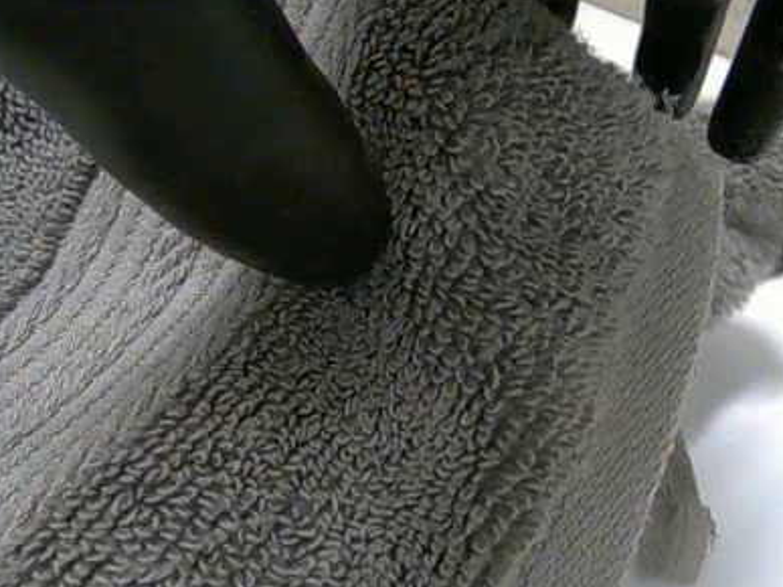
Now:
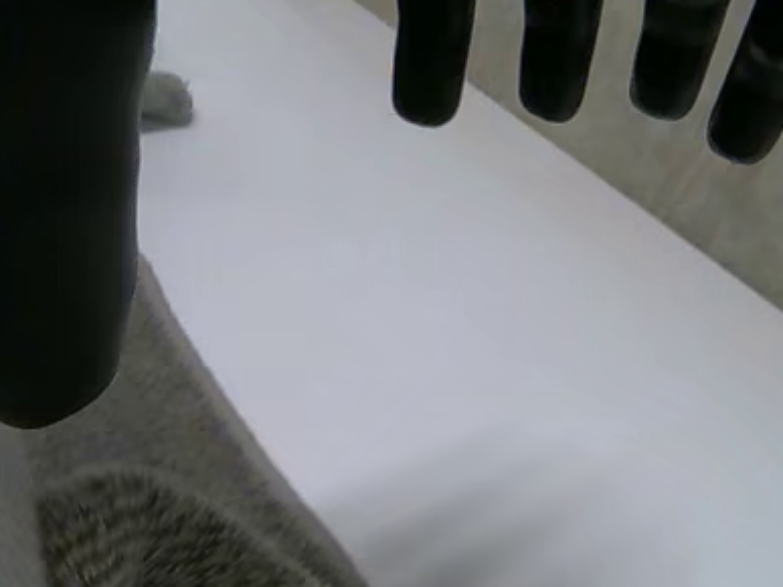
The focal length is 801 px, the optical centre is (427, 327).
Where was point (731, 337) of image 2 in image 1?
out of view
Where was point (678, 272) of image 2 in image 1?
out of view
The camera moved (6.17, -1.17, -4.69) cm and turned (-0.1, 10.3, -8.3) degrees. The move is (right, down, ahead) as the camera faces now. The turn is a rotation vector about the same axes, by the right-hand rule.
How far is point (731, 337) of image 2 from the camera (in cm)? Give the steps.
Match in image 1: out of view, so can't triangulate
Depth ≈ 57.2 cm
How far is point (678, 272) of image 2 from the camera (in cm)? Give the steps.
Match in image 1: out of view, so can't triangulate
Depth ≈ 62.9 cm
